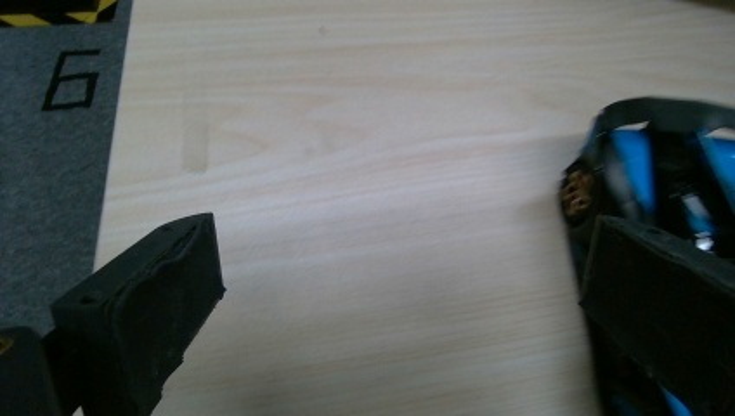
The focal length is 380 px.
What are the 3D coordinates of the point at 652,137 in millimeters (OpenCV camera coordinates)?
(100, -24, 129)

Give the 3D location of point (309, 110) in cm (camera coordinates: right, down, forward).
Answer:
(-2.5, -4.3, 16.4)

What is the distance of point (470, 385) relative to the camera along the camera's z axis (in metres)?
0.12

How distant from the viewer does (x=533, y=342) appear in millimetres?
127

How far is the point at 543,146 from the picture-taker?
16.3 centimetres

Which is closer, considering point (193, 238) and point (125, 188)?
point (193, 238)

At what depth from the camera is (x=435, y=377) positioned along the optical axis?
0.12 meters

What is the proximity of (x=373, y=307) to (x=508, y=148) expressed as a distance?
0.09m

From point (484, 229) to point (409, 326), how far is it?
47 mm

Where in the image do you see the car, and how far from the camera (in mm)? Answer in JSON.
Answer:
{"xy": [647, 160], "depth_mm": 126}

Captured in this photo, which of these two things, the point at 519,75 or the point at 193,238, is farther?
the point at 519,75

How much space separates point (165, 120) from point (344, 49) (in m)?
0.09

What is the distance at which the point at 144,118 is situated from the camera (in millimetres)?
158

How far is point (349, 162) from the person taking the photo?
154 millimetres

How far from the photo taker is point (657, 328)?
2.74 inches

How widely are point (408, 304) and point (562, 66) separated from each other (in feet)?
0.47

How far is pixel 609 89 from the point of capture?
181mm

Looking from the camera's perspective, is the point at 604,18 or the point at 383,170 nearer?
the point at 383,170
